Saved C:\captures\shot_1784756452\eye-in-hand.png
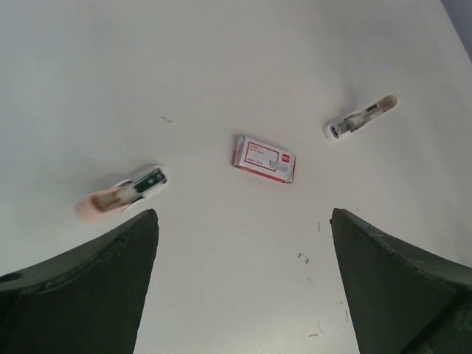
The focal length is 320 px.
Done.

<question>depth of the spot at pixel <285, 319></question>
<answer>roughly 0.361 meters</answer>
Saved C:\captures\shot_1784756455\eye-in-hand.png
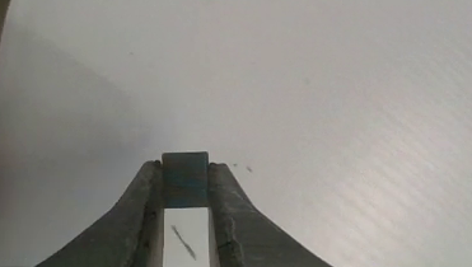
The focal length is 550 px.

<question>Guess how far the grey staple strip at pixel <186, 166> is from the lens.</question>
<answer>roughly 0.152 meters</answer>
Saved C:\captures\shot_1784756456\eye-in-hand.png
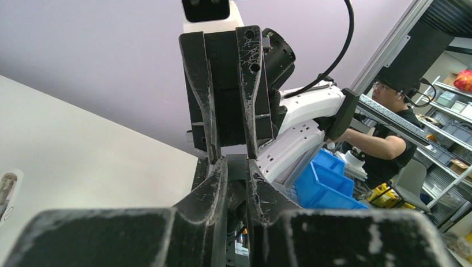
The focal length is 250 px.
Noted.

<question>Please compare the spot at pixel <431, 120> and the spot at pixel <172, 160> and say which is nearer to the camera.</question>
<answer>the spot at pixel <172, 160></answer>
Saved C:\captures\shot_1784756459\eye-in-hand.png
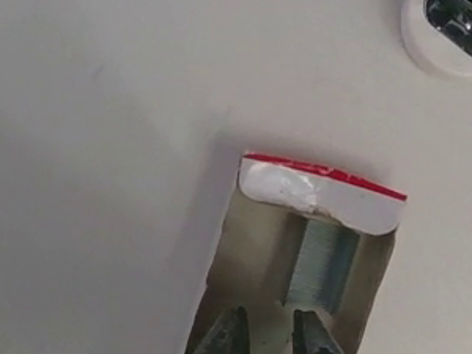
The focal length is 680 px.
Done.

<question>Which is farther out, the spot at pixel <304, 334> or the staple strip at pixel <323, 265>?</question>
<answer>the staple strip at pixel <323, 265></answer>
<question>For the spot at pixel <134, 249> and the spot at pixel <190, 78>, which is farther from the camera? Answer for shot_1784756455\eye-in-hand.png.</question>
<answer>the spot at pixel <190, 78></answer>
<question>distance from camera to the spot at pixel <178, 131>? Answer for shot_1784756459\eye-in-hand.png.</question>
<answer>roughly 0.157 meters</answer>
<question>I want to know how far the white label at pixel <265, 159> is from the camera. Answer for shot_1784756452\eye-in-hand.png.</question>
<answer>roughly 0.389 meters</answer>
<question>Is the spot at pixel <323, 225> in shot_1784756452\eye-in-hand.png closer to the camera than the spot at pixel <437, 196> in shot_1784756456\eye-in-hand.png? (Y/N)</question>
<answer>Y</answer>
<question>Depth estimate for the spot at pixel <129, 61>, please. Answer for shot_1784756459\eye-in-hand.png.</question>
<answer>roughly 0.158 meters</answer>
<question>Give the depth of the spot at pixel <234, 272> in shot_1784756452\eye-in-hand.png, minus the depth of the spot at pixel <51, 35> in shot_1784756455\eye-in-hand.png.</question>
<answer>0.188 meters</answer>
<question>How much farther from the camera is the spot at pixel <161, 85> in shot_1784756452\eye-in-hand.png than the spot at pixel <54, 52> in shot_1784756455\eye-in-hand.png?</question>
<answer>0.216 meters</answer>
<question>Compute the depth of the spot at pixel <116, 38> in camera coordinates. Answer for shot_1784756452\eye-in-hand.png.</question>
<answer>roughly 0.381 meters</answer>
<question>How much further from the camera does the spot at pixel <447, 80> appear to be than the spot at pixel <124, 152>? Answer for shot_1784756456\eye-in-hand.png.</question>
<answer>roughly 3.155 meters</answer>
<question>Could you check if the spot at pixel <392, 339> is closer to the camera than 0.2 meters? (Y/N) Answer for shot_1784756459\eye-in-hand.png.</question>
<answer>Y</answer>
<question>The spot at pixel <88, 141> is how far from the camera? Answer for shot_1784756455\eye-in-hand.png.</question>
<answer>roughly 0.169 meters</answer>
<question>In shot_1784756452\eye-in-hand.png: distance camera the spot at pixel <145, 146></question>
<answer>roughly 0.359 meters</answer>
